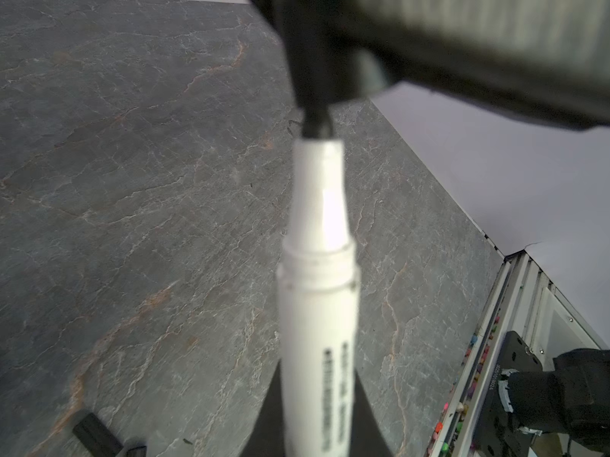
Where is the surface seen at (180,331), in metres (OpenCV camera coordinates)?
(-0.114, 0.088, 0.240)

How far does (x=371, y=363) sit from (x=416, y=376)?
67 millimetres

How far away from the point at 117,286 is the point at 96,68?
0.862ft

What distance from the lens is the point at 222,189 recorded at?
0.32 meters

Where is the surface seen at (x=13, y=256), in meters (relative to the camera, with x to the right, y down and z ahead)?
(-0.239, 0.021, 0.216)

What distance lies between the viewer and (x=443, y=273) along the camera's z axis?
417 mm

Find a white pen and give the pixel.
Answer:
(318, 301)

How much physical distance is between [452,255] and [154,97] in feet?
1.66

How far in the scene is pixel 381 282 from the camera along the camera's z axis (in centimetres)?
35.8

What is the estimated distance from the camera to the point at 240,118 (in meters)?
0.38

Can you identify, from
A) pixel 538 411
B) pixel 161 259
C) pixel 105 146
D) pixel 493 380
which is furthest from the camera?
pixel 493 380

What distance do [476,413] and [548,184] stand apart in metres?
0.41

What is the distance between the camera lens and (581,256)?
494 millimetres

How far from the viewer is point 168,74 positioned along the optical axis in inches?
14.14

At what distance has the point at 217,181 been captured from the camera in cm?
32.1

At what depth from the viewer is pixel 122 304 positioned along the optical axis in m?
0.23

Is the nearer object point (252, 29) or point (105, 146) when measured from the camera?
point (105, 146)

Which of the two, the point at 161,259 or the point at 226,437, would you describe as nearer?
the point at 226,437
